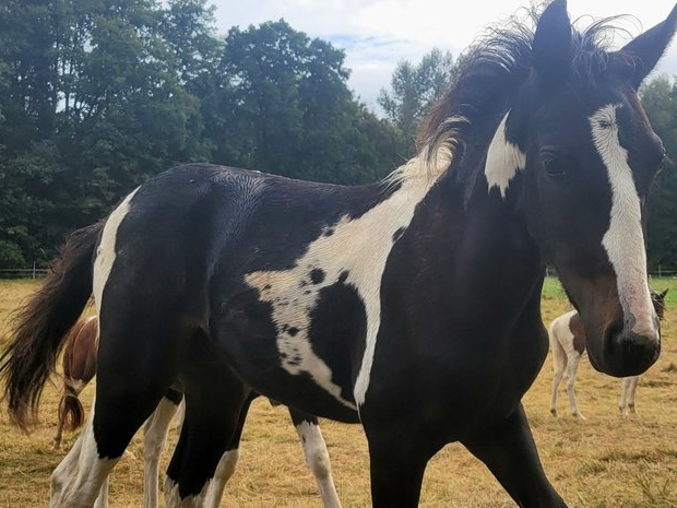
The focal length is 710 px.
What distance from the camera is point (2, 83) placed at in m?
18.7

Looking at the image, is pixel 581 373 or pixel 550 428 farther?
pixel 581 373

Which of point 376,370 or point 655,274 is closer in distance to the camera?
point 376,370

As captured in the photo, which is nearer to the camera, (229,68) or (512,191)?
(512,191)

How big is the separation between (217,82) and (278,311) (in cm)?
2019

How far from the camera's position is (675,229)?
24445 mm

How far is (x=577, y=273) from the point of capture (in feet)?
6.04

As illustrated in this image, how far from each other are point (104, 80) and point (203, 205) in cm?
1805

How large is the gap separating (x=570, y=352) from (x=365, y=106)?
15.4 metres

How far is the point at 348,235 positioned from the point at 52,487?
1674 mm

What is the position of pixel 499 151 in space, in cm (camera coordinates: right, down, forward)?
(49, -31, 216)

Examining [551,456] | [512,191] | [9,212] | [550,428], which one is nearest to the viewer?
[512,191]

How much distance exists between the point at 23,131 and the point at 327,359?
708 inches

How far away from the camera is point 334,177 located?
1953 centimetres

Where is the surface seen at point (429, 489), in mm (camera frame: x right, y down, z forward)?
(713, 1835, 5398)

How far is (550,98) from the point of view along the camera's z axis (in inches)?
79.0

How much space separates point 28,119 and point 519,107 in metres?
18.9

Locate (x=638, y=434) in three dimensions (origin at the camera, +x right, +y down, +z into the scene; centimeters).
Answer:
(319, 191, 720)

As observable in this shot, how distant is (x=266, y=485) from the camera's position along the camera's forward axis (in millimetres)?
5732

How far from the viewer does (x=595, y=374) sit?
11.4 m

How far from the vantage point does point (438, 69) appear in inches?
1412

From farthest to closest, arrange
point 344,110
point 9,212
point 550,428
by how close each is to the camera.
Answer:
point 344,110 > point 9,212 > point 550,428

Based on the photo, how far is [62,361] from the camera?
6.51m
